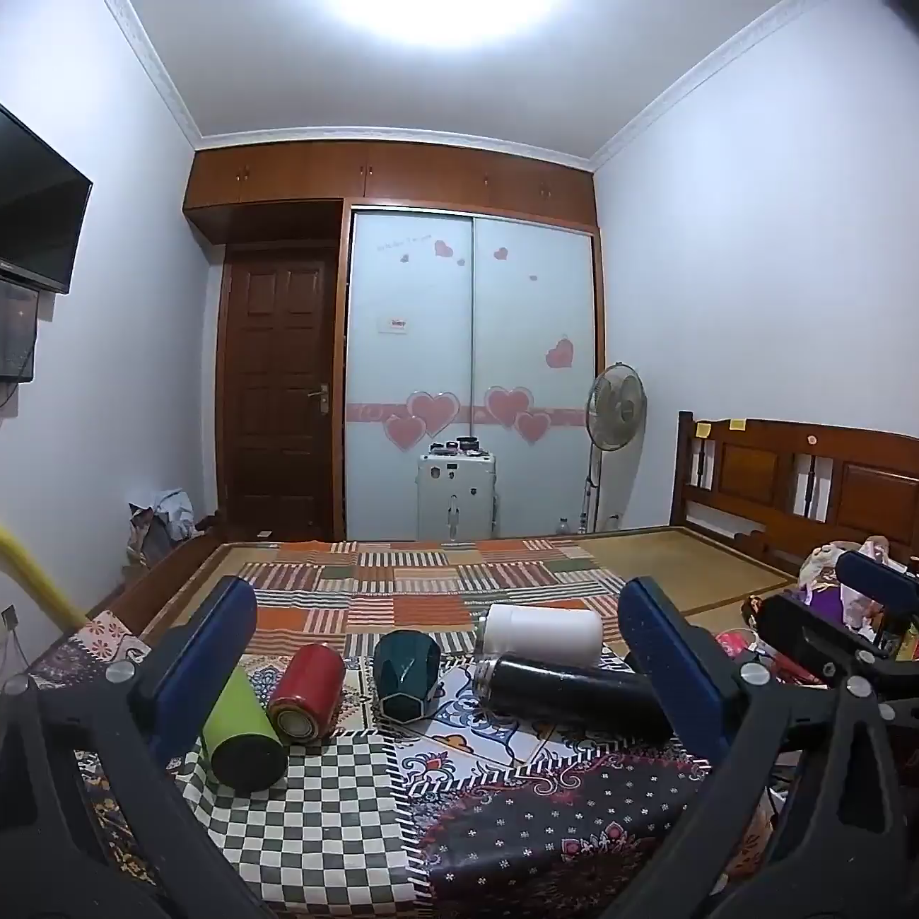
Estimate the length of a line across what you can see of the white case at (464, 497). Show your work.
Physical size ≈ 36.3 cm
Edges: (417, 496), (494, 498)
Apparent size = √((494 − 417)² + (498 − 496)²) = 77 px
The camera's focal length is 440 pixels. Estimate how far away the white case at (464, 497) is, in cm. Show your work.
Distance from the camera = focal length × physical size ÷ apparent size = 440 × 36.3 ÷ 77 = 207.4 cm
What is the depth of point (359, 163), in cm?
211.2
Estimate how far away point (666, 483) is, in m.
1.90
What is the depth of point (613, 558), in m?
1.41
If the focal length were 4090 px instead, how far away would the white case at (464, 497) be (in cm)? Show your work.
Distance from the camera = focal length × physical size ÷ apparent size = 4090 × 36.3 ÷ 77 = 1928.1 cm
